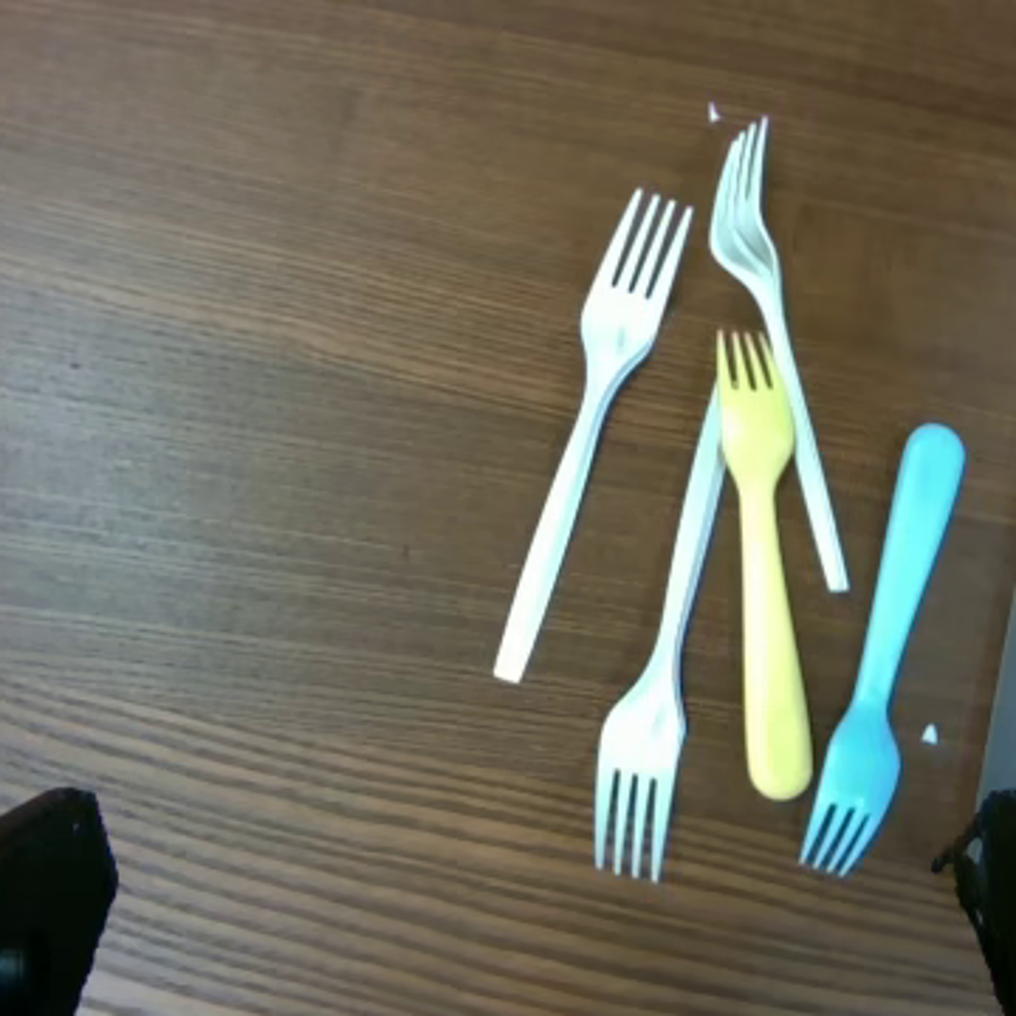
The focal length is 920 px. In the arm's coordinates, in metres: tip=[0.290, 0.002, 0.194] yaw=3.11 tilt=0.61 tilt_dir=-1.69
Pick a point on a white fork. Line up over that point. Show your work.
White fork: pixel (625, 306)
Where the gripper would land: (508, 705)
Offset right in the picture ≈ 0.038 m
Offset up in the picture ≈ 0.135 m
Picture right, in the arm's axes = (cos(yaw), sin(yaw)) = (cos(3.11), sin(3.11)) = (-1.000, 0.032)
Picture up, in the arm's axes = (-sin(yaw), cos(yaw)) = (-0.032, -1.000)
Move = offset right × picture right + offset up × picture up = 0.038 × (-1.000, 0.032) + 0.135 × (-0.032, -1.000) = (-0.042, -0.134) m
Target = tip + move = (0.290, 0.002) + (-0.042, -0.134) = (0.248, -0.132) m
Distance to move = √((-0.042)² + (-0.134)²) = 0.140 m
Lined up before the move (within 0.02 m)? 0.140 ≥ 0.02, so no
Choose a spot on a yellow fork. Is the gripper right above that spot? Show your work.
Yellow fork: pixel (752, 393)
Where the gripper would land: (508, 705)
Offset right in the picture ≈ 0.082 m
Offset up in the picture ≈ 0.105 m
Picture right, in the arm's axes = (cos(yaw), sin(yaw)) = (cos(3.11), sin(3.11)) = (-1.000, 0.032)
Picture up, in the arm's axes = (-sin(yaw), cos(yaw)) = (-0.032, -1.000)
Move = offset right × picture right + offset up × picture up = 0.082 × (-1.000, 0.032) + 0.105 × (-0.032, -1.000) = (-0.085, -0.102) m
Target = tip + move = (0.290, 0.002) + (-0.085, -0.102) = (0.205, -0.100) m
Distance to move = √((-0.085)² + (-0.102)²) = 0.133 m
Lined up (within 0.02 m)? 0.133 ≥ 0.02, so no
